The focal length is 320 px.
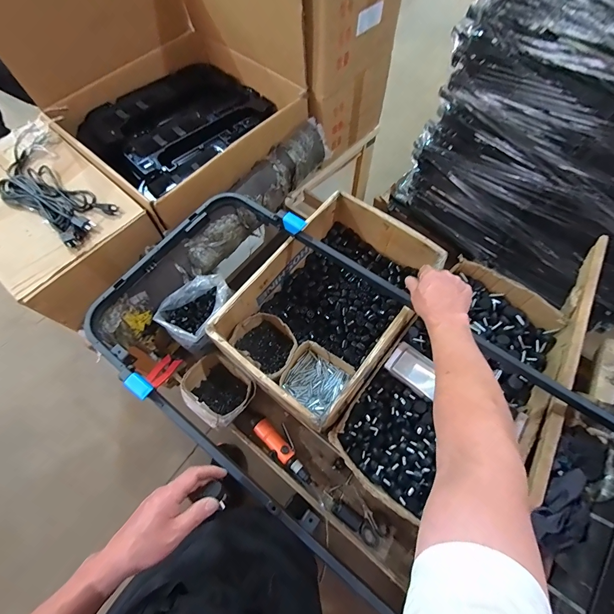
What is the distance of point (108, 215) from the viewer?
799 mm

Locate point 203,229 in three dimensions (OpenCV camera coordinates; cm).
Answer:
(-26.5, -19.8, 82.7)

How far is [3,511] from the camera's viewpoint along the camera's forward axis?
1492mm

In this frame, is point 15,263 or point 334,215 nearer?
point 15,263

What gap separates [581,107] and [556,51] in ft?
0.572

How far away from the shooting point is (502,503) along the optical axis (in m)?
0.290

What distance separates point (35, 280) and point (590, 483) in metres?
1.220

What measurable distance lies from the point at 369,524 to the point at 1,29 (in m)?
1.517

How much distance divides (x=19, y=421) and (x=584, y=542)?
2209mm

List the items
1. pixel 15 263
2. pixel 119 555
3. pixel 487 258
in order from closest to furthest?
pixel 119 555 → pixel 15 263 → pixel 487 258

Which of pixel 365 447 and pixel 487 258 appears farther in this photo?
pixel 487 258

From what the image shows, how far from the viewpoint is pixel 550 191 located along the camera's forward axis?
115.5 centimetres

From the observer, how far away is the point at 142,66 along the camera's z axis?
3.385 feet

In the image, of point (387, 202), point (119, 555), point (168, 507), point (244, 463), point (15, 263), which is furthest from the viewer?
point (387, 202)

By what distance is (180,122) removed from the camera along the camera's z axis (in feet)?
3.361

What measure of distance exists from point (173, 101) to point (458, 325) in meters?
1.110

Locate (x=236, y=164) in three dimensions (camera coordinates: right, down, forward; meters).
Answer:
(-0.194, -0.392, 0.890)

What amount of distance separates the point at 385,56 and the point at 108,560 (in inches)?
53.88

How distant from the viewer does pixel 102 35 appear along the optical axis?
100.2 cm

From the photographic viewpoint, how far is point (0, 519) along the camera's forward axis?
1.479 metres

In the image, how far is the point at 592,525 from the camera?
55.6 cm

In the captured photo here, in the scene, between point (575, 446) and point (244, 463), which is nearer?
point (575, 446)

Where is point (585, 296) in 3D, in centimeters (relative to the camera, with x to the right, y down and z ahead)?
(64.7, -2.4, 74.8)
